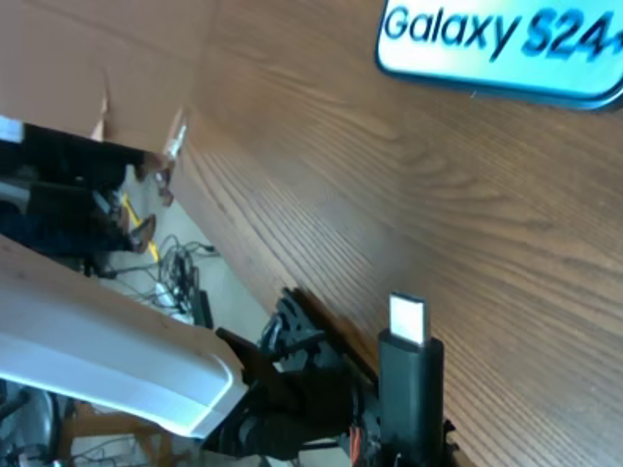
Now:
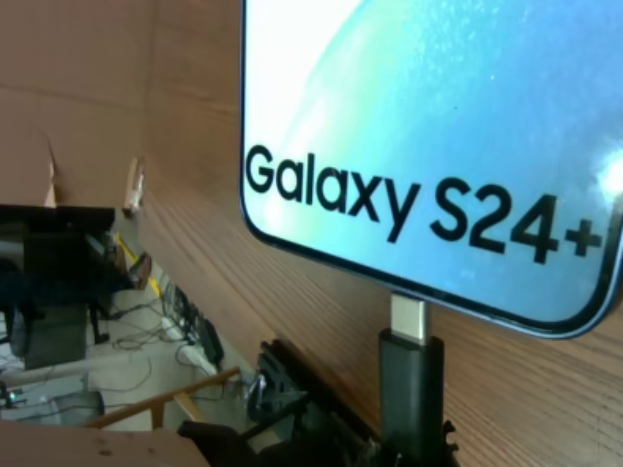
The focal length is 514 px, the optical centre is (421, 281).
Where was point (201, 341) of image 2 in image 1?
[192, 311]
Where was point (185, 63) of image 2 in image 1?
[247, 26]
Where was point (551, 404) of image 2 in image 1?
[551, 357]
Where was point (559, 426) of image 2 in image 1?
[555, 377]
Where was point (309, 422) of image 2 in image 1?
[321, 360]
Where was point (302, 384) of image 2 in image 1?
[318, 325]
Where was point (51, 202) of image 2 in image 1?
[98, 136]
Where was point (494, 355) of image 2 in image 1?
[505, 312]
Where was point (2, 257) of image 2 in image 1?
[7, 201]
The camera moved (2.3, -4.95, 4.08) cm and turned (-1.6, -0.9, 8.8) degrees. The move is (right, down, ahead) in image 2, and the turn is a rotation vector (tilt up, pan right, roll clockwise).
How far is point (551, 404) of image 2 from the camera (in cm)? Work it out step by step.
Match in image 1: (551, 357)
Lens distortion: small
Corrected for the turn = (551, 357) rotated by (1.6, 0.9, -8.8) degrees = (568, 321)
Disparity in y = 321 - 404 = -83 px
Pixels from centre = 321 - 281 = 40 px
Depth = (focal length * move down - pixels from centre * move ahead) / disparity = (514 * (-4.95) - 40 * 4.08) / (-83) = (-2544.3 - 163.2) / (-83) = -2707.5 / (-83) = 32.6 cm
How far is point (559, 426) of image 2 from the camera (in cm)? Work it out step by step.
Match in image 1: (555, 377)
Lens distortion: small
Corrected for the turn = (555, 377) rotated by (1.6, 0.9, -8.8) degrees = (575, 340)
Disparity in y = 340 - 426 = -86 px
Pixels from centre = 340 - 281 = 59 px
Depth = (focal length * move down - pixels from centre * move ahead) / disparity = (514 * (-4.95) - 59 * 4.08) / (-86) = (-2544.3 - 240.72) / (-86) = -2785.02 / (-86) = 32.4 cm
